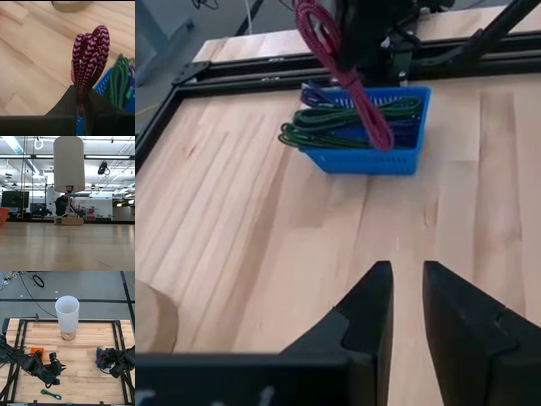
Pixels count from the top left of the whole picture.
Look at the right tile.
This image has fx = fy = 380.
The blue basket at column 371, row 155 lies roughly 355 millimeters from the fingertips.
